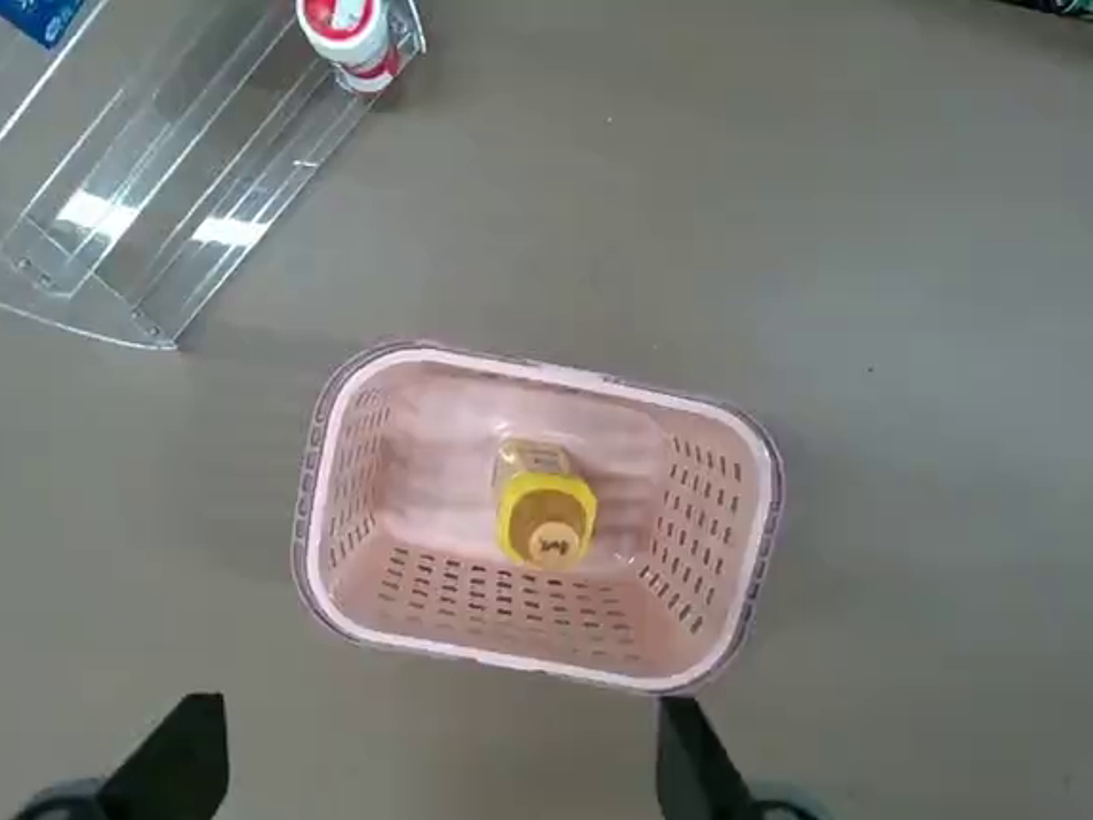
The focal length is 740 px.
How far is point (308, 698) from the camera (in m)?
0.671
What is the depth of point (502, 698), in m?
0.675
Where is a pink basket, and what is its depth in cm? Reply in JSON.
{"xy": [504, 603], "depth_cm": 53.4}
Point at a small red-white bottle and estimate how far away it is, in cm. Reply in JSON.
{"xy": [350, 31], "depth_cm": 46.6}
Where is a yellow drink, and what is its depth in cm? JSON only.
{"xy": [540, 506], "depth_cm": 44.8}
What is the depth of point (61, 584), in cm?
64.8
